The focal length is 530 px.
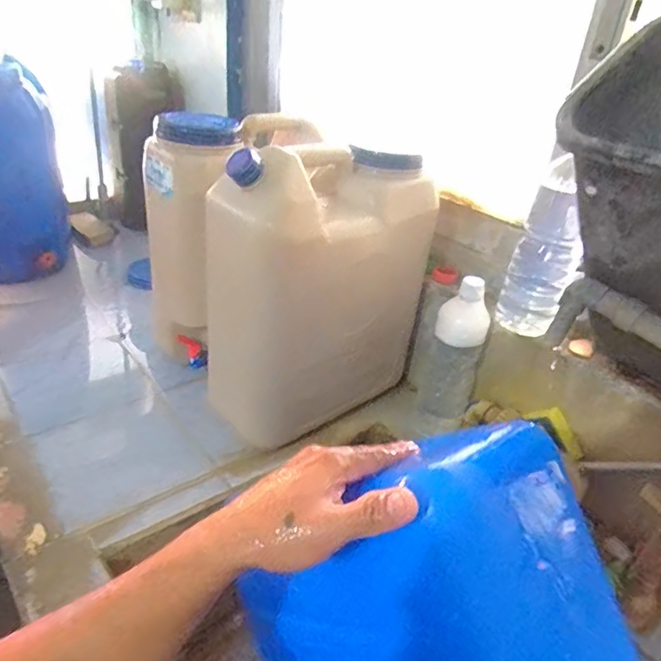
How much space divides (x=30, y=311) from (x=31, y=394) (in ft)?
0.953

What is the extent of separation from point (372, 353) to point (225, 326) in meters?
0.223

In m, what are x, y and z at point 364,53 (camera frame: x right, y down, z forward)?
(0.075, -0.606, 1.162)

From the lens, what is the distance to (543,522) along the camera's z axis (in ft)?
2.145

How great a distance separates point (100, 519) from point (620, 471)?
2.141ft

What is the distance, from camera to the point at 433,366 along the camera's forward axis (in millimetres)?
785

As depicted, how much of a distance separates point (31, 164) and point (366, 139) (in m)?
0.735

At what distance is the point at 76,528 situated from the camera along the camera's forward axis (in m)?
0.641

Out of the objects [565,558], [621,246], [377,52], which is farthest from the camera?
[377,52]

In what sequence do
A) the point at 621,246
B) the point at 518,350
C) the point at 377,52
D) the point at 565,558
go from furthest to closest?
the point at 377,52
the point at 518,350
the point at 565,558
the point at 621,246

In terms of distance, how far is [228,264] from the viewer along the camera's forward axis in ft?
2.279

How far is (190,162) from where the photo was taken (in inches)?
28.77

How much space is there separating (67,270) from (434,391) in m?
0.790

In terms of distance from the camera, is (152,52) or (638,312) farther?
(152,52)

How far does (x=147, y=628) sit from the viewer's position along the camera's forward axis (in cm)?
31.6

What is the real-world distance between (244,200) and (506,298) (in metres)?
0.388

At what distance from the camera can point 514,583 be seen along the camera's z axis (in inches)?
25.61

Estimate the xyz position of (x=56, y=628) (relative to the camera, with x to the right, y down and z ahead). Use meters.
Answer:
(-0.162, 0.176, 0.314)

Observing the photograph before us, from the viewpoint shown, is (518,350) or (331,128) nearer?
(518,350)

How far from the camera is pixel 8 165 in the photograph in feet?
3.597

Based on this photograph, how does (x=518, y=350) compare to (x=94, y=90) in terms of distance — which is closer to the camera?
(x=518, y=350)

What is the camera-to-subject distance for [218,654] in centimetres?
79.1

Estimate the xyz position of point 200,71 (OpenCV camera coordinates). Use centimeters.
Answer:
(-31.6, -62.7, 128.7)
